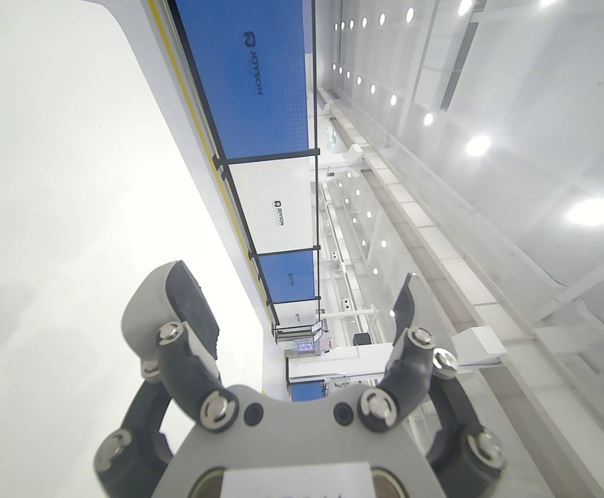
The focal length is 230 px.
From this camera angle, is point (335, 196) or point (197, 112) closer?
point (197, 112)

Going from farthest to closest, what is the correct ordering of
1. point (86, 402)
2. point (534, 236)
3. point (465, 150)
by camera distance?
point (465, 150) → point (534, 236) → point (86, 402)

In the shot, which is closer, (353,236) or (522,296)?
(522,296)

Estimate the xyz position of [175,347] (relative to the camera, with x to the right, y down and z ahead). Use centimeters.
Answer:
(-4.3, 2.9, 7.3)

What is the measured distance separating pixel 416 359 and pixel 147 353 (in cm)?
10.0

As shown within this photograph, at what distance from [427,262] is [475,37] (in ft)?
11.794

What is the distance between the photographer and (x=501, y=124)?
285.2 centimetres

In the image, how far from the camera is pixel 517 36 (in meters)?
2.426

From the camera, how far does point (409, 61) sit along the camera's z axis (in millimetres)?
4167

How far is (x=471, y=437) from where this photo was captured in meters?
0.061

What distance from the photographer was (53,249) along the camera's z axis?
18.0 centimetres

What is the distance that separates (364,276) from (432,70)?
175.89 inches

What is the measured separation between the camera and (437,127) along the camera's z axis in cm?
390.3

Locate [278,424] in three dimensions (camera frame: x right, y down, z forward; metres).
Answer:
(-0.006, 0.044, 0.057)

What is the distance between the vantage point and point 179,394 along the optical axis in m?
0.067

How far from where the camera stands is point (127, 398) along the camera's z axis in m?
0.240

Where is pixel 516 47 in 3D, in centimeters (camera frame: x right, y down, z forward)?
(270.1, -268.9, 247.5)

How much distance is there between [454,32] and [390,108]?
1.813 meters

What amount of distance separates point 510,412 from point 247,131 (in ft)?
16.159

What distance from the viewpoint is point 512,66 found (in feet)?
8.433

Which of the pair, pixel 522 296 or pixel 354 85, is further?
pixel 354 85

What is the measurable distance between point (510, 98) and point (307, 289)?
3.878 metres

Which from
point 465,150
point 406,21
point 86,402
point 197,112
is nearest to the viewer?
point 86,402
